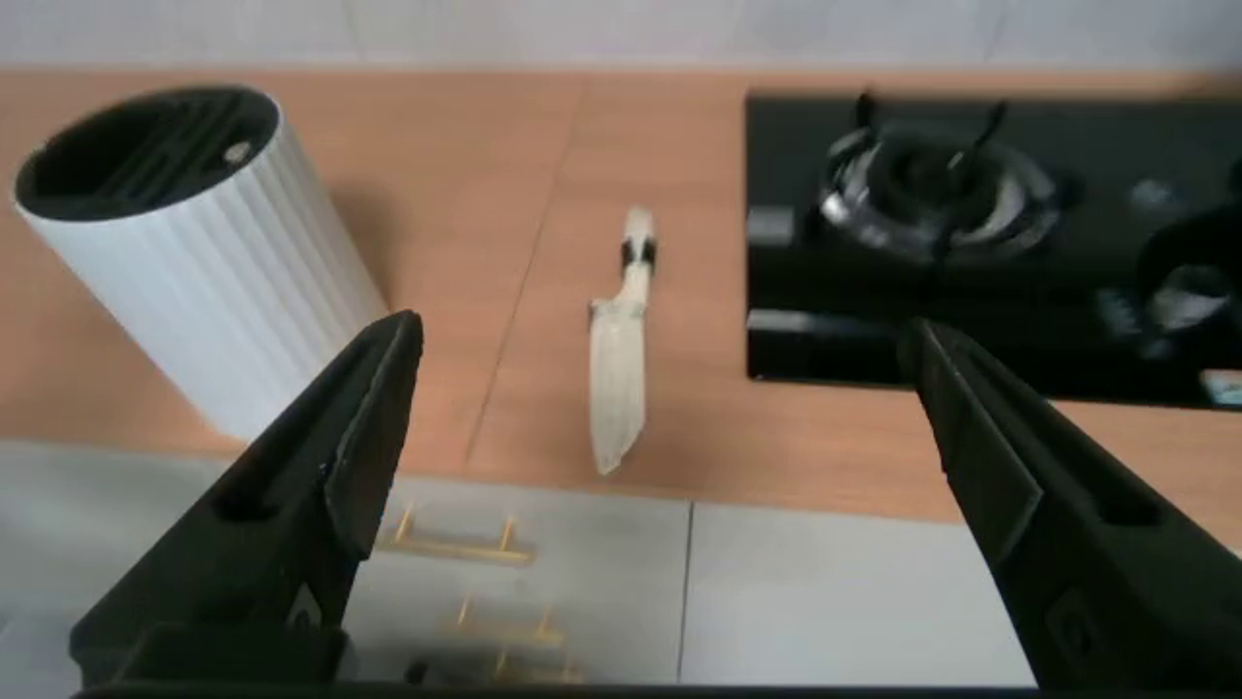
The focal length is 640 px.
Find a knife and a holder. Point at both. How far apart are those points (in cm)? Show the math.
Knife: at (620, 360), depth ≈ 49.0 cm
Holder: at (195, 253), depth ≈ 34.4 cm
Difference in the image plane ≈ 24.1 cm
Depth difference = 49.0 − 34.4 = 14.6 cm
Straight-line distance = √(difference in the image plane² + depth difference²) = √(24.1² + 14.6²) = 28.2 cm
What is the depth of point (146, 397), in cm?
51.2
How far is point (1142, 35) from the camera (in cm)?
70.7
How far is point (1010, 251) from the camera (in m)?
0.545
